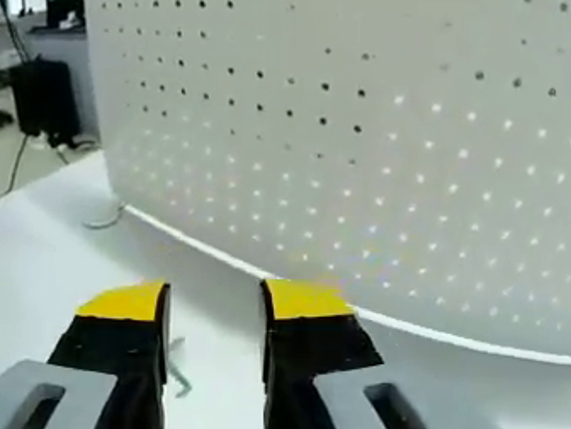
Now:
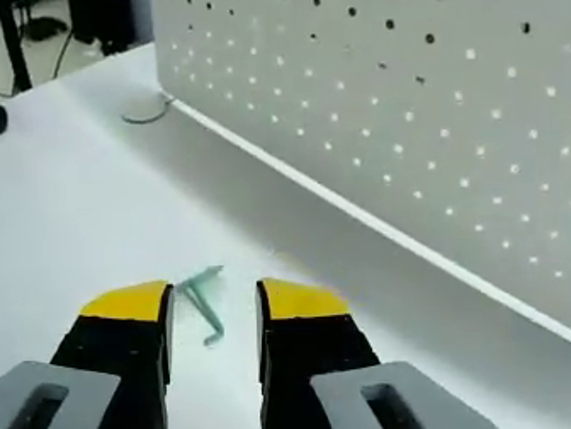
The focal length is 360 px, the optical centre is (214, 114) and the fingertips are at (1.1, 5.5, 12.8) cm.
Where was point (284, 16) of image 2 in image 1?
[229, 119]
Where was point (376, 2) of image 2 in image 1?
[309, 104]
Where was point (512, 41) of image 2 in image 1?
[425, 121]
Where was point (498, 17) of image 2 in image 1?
[414, 104]
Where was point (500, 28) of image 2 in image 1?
[416, 111]
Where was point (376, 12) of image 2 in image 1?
[310, 112]
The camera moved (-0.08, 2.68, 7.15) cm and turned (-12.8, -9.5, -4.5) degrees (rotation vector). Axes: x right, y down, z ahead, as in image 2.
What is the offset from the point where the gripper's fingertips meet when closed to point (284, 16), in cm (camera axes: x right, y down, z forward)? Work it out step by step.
Same point in image 1: (229, 119)
Lens distortion: too large to triangulate
Depth ≈ 24.1 cm
Right of the camera ≈ 4.9 cm
Down from the camera ≈ -6.8 cm
From the fingertips = (right, down, depth) - fingertips = (4.9, -6.8, 24.1) - (1.1, 5.5, 12.8) = (3.8, -12.3, 11.3) cm
Between the fingers? no
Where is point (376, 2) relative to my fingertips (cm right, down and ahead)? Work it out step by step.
Same point in image 1: (309, 104)
Lens distortion: too large to triangulate
Depth ≈ 18.6 cm
Right of the camera ≈ 9.3 cm
Down from the camera ≈ -6.5 cm
From the fingertips = (right, down, depth) - fingertips = (9.3, -6.5, 18.6) - (1.1, 5.5, 12.8) = (8.2, -12.0, 5.8) cm
Between the fingers? no
